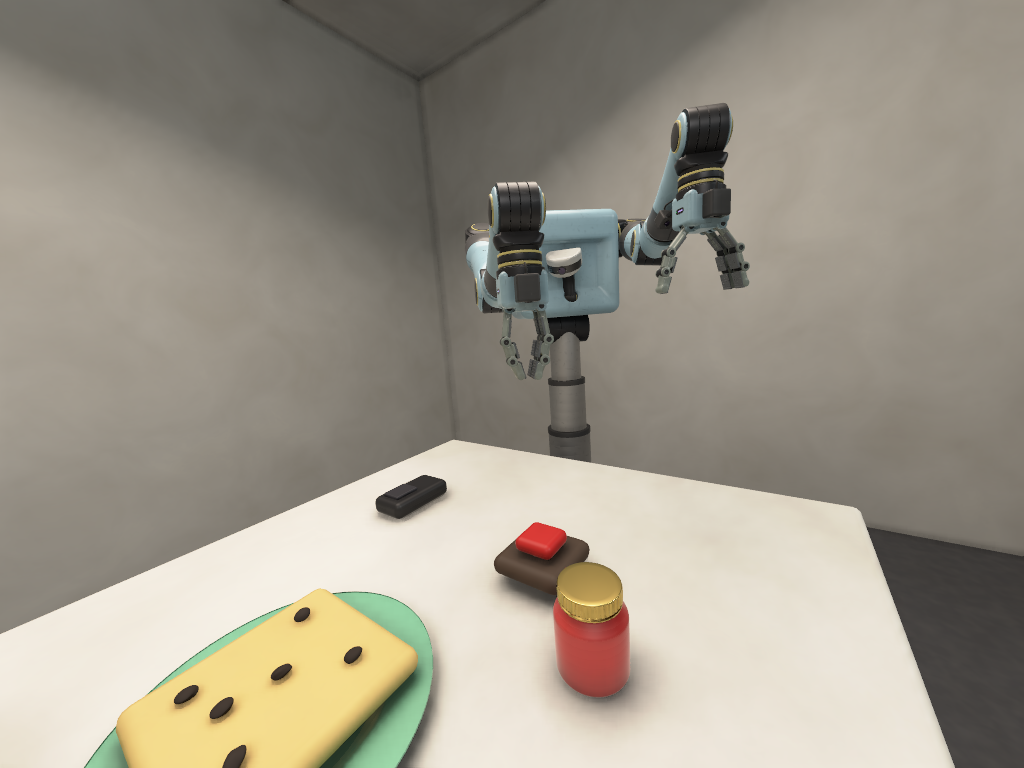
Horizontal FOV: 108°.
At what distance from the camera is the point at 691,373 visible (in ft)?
6.993

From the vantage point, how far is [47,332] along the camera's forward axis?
145.8 cm

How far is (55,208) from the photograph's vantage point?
146.3 centimetres

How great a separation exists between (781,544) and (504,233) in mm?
625

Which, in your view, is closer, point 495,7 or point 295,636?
point 295,636

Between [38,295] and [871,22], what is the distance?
3445 millimetres

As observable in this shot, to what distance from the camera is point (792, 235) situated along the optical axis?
5.801ft

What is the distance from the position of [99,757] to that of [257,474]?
6.653ft

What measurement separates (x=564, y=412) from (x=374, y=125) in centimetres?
256.8

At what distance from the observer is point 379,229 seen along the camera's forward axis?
8.647 feet

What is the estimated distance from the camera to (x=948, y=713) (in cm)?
99.3

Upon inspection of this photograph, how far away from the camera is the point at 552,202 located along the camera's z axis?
7.949ft

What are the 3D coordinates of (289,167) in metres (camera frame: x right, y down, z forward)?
(-1.272, -1.238, 2.145)

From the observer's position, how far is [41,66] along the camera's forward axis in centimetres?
142.3

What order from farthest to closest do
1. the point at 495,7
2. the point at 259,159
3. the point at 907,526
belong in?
the point at 495,7 → the point at 259,159 → the point at 907,526

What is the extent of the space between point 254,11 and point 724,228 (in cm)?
279.1

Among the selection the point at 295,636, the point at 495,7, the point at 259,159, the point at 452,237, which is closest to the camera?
the point at 295,636

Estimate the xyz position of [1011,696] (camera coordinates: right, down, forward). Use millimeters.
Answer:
(1360, 851, 1022)

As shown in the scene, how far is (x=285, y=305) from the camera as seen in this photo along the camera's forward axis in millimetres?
2154

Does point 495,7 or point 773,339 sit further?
point 495,7

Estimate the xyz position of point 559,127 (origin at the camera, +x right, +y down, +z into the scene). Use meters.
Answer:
(0.292, -1.578, 2.308)

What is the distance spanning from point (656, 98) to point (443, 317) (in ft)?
6.643
